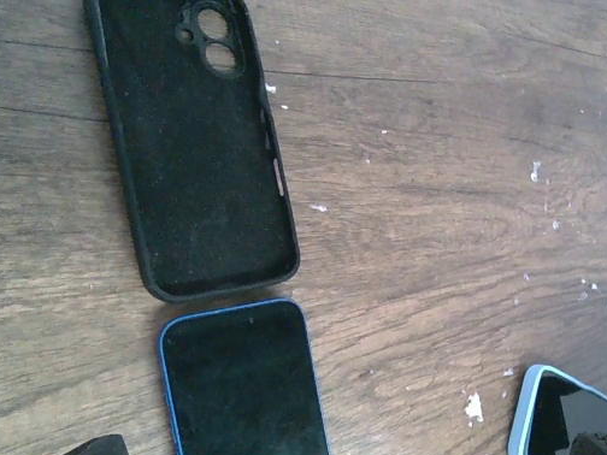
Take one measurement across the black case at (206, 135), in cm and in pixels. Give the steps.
True size ~ 7.8 cm
Edge pixels: (116, 155), (272, 122)
Apparent size = sqrt((272 - 116)**2 + (155 - 122)**2) = 159 px
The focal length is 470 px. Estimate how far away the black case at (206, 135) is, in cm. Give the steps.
Depth = focal length * true size / apparent size = 470 * 7.8 / 159 = 23.1 cm
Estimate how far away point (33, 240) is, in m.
0.187
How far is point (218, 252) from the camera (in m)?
0.224
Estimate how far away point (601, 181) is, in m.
0.435
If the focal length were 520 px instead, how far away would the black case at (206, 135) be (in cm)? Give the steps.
Depth = focal length * true size / apparent size = 520 * 7.8 / 159 = 25.5 cm
